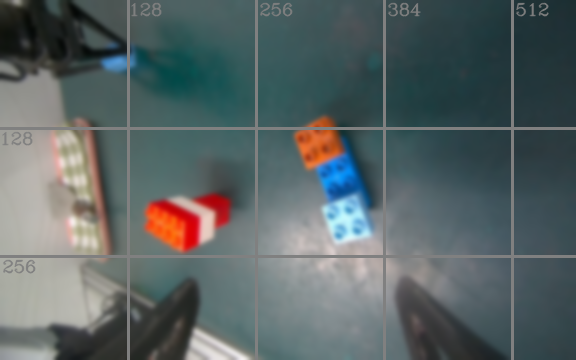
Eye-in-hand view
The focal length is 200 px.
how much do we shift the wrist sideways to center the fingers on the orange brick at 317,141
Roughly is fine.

Right by 2 centimetres

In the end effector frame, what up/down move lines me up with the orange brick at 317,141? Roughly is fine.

Up by 4 centimetres

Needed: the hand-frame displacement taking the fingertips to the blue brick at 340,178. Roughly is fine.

Right by 4 centimetres; up by 1 centimetre; forward by 10 centimetres

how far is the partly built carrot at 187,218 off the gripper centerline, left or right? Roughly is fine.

Left by 11 centimetres

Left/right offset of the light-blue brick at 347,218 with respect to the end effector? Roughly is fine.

Right by 5 centimetres

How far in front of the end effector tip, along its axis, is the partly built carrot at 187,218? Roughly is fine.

Around 11 centimetres

